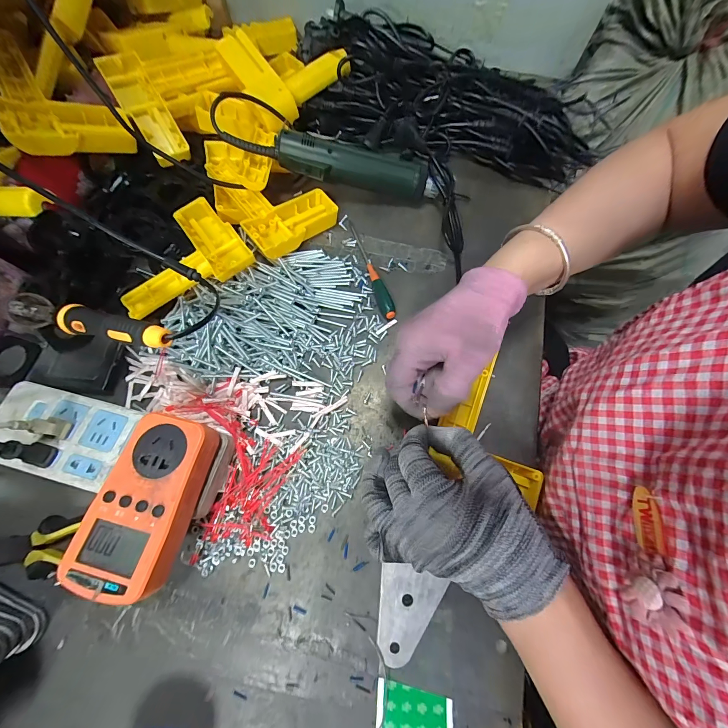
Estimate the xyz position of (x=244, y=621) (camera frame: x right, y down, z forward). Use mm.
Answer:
(-105, 226, 272)

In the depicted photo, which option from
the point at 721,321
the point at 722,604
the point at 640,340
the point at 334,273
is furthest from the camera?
the point at 334,273

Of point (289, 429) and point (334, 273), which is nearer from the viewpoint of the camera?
point (289, 429)

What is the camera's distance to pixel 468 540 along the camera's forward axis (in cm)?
17.8

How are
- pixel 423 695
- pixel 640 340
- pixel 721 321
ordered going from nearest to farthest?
pixel 721 321 → pixel 640 340 → pixel 423 695

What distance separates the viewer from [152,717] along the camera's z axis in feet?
0.83

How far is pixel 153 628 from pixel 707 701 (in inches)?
14.82

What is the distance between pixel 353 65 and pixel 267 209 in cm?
26.2

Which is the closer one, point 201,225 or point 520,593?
point 520,593

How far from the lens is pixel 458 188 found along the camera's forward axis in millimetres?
438

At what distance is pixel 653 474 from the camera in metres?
0.19

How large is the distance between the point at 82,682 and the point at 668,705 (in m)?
0.42

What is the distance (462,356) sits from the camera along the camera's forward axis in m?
0.23

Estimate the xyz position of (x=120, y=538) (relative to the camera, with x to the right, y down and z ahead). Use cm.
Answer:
(-18.0, 12.9, 22.9)

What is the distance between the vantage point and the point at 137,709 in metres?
0.26

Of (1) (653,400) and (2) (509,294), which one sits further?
(2) (509,294)

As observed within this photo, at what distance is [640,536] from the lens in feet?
0.61

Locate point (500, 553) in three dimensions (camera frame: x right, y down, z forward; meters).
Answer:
(0.080, 0.110, 0.181)

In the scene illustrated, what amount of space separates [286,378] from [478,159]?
0.42 meters

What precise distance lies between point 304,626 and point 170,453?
0.619 ft

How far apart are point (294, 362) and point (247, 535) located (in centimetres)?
17.5

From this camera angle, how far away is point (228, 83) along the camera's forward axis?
16.29 inches

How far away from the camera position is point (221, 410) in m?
0.32
